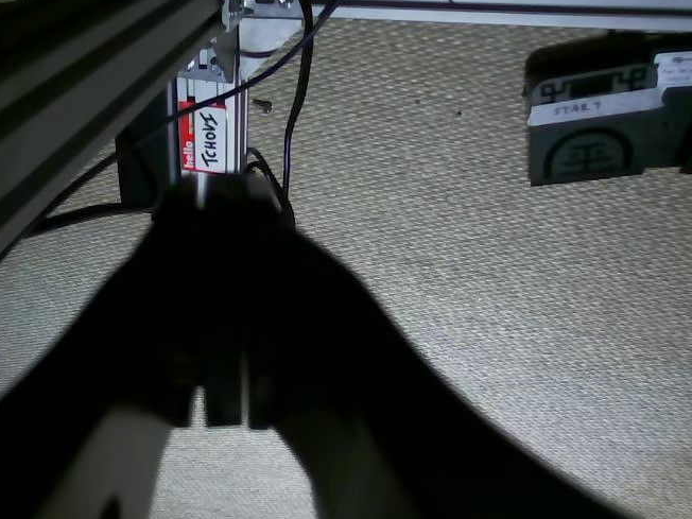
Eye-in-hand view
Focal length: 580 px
Is the spot at pixel (456, 33) further away from the camera than the spot at pixel (515, 240)? True or false? false
Tell me the distance from the camera to the spot at pixel (456, 184). Give it in centimetres. Number only. 65.0
Checking: how far is the spot at pixel (477, 125) from my camera right now in centimetres? Number only. 61.3
closer one? the spot at pixel (420, 260) / the spot at pixel (283, 117) spot at pixel (283, 117)
depth from camera for the spot at pixel (260, 126)
Give it in centimetres. Number only. 61.7
Measure how far the spot at pixel (283, 117) and the spot at pixel (477, 125) are from each other. Give it in centimetres. Number only. 19.4
